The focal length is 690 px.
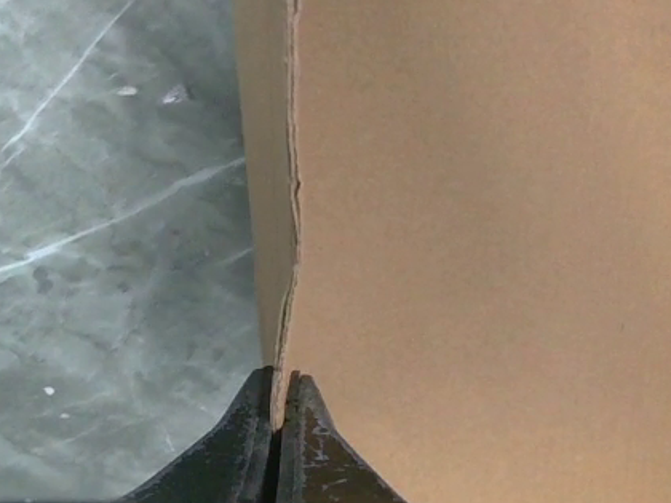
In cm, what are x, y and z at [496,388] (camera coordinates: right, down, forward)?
(4.3, 3.7, 18.6)

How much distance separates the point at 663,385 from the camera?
20.7 cm

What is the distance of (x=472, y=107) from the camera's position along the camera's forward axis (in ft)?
0.548

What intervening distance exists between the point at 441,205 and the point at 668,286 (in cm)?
7.9

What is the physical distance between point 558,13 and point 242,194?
0.346 ft

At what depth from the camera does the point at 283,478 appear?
0.087 meters

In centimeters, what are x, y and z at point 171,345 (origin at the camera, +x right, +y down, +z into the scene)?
(-5.6, 3.2, 23.1)

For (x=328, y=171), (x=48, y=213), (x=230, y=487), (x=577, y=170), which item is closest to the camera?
(x=230, y=487)

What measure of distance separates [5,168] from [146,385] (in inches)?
3.34

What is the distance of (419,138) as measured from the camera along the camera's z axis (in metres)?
0.164

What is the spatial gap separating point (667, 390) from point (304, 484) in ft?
0.534

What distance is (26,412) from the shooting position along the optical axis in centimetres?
21.8

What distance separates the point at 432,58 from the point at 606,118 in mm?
51

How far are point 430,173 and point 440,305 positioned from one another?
33 mm

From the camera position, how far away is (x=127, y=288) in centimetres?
21.8

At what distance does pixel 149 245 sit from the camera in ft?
0.708

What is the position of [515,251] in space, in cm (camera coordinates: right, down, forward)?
(4.6, 0.0, 17.8)

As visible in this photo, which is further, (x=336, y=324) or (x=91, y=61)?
(x=91, y=61)

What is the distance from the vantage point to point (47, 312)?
0.210m

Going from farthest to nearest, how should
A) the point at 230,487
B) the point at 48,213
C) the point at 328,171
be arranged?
1. the point at 48,213
2. the point at 328,171
3. the point at 230,487

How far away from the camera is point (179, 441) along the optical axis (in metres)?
0.245

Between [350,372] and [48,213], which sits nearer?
[350,372]
